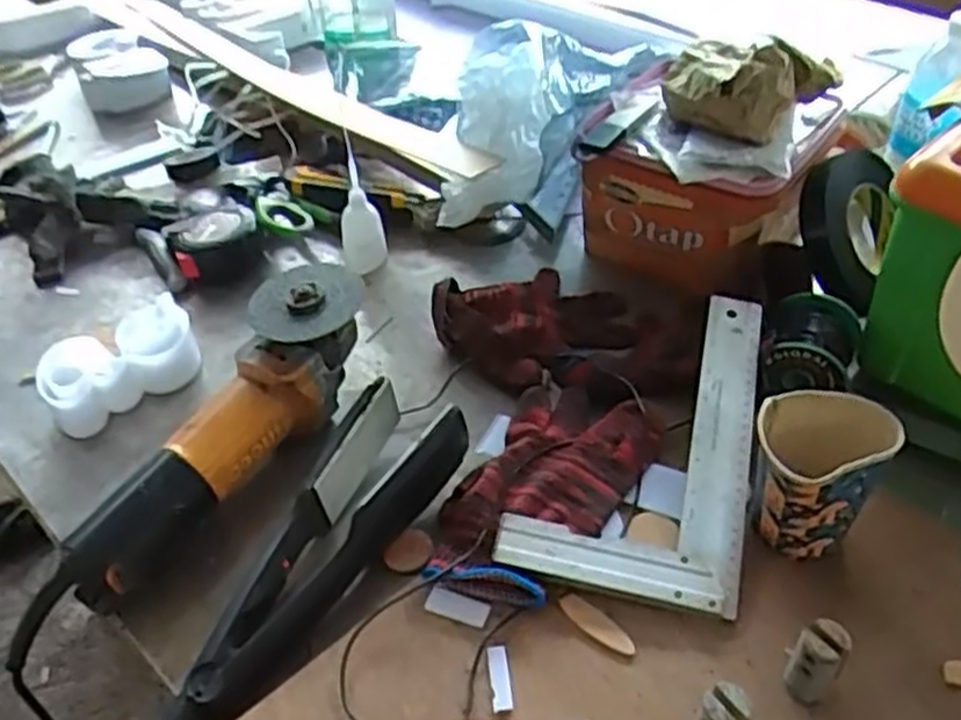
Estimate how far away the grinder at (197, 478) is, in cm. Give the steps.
Edge pixels: (325, 263), (10, 672)
Actual span: about 36.0 cm
Span in pixels = sqrt((325 - 10)^2 + (672 - 263)^2) = 516 px
Focal length: about 860 px
Depth = focal length * actual span / span in pixels = 860 * 36.0 / 516 = 60.0 cm
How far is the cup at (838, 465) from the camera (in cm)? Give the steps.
Edge pixels: (816, 389), (816, 558)
Actual span: about 10.6 cm
Span in pixels = 558 - 389 = 169 px
Depth = focal length * actual span / span in pixels = 860 * 10.6 / 169 = 53.9 cm
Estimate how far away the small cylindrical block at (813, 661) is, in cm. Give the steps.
Edge pixels: (839, 623), (791, 696)
Actual span: about 4.8 cm
Span in pixels = sqrt((839 - 791)^2 + (696 - 623)^2) = 87 px
Depth = focal length * actual span / span in pixels = 860 * 4.8 / 87 = 47.4 cm
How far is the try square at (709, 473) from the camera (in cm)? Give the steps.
Edge pixels: (723, 296), (723, 619)
Actual span: about 22.6 cm
Span in pixels = 619 - 296 = 323 px
Depth = focal length * actual span / span in pixels = 860 * 22.6 / 323 = 60.2 cm
